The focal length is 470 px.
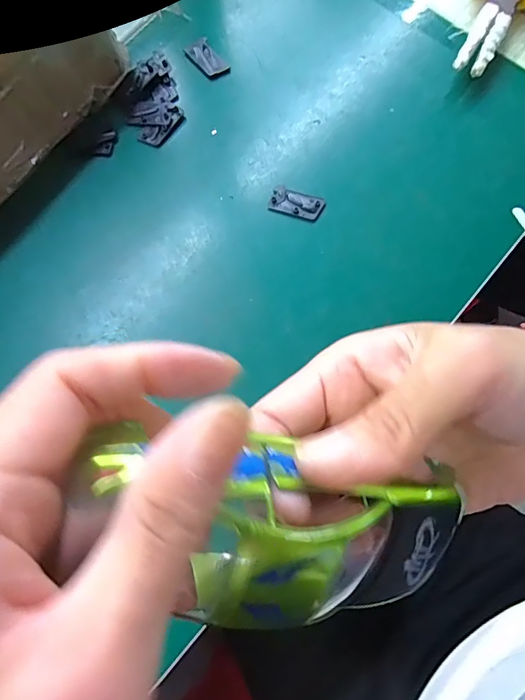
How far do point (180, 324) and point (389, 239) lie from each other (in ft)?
0.467

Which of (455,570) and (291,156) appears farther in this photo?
(455,570)

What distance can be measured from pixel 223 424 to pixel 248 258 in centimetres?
20.4

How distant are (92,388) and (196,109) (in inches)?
10.63

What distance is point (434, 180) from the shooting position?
30.9cm

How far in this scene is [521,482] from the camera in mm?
167

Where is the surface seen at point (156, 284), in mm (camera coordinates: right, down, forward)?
(-66, -41, 295)

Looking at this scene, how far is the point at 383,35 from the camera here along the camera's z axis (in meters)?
0.337

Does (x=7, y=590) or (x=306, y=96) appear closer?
(x=7, y=590)

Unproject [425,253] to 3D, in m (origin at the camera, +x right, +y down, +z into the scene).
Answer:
(0.103, -0.061, 0.297)

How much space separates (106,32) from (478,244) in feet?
0.886

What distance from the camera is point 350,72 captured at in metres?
0.330

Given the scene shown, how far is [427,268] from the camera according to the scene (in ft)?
0.964

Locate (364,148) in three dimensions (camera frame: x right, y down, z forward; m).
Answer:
(0.068, -0.134, 0.314)

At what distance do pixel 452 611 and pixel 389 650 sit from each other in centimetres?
6.1

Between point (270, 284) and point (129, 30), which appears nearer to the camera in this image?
point (270, 284)

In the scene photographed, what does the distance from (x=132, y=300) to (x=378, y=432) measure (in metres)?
0.203

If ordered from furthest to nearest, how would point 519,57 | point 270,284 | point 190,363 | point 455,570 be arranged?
1. point 455,570
2. point 519,57
3. point 270,284
4. point 190,363

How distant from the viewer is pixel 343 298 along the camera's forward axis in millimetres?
288

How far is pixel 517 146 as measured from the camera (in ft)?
1.022

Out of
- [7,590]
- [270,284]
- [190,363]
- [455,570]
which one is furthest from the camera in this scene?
[455,570]

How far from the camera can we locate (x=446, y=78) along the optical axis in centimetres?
32.3

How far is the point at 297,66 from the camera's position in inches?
13.14
